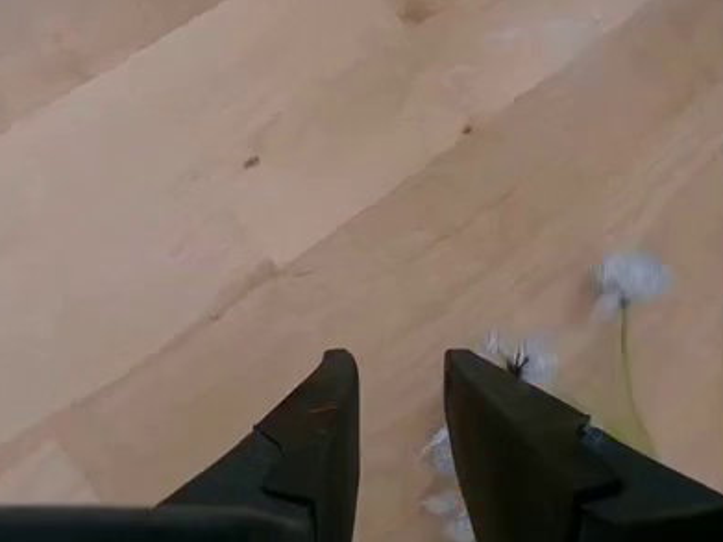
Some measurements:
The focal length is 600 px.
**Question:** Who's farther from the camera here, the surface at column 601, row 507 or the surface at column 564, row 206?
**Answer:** The surface at column 564, row 206

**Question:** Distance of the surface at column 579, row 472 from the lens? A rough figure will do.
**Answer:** About 6 centimeters

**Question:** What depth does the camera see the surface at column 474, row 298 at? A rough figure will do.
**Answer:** About 23 centimeters

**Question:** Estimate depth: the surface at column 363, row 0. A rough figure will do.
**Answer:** About 24 centimeters

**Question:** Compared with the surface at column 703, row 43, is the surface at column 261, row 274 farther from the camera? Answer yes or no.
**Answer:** No

